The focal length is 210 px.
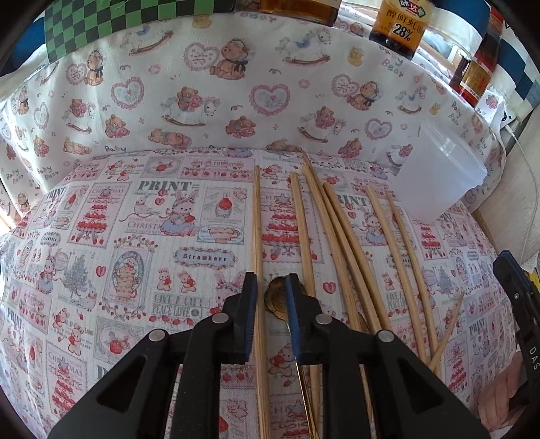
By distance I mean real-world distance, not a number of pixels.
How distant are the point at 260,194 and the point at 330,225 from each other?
6.7 cm

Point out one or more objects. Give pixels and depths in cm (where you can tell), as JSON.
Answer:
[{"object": "small gold spoon", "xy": [275, 298], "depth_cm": 13.0}, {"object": "clear plastic cup", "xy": [438, 181]}]

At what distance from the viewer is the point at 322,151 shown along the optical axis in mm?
226

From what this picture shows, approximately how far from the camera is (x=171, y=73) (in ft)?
0.408

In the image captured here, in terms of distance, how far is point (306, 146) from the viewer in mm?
217

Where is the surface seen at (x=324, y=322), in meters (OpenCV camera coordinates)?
(0.022, 0.038, 0.074)

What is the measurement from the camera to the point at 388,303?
0.141 meters

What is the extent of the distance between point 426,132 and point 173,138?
26.0 cm

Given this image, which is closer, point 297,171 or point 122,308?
point 122,308

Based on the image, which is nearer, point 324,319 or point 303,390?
point 324,319

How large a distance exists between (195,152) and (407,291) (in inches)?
9.72

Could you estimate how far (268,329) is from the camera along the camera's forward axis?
0.121 meters

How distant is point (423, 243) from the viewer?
0.183 m

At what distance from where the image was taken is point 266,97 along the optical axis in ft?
0.527

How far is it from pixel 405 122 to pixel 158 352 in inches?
11.41

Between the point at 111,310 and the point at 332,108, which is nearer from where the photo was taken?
the point at 111,310

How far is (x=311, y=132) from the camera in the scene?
0.200m

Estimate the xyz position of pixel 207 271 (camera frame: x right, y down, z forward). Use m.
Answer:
(-0.043, 0.032, 0.137)
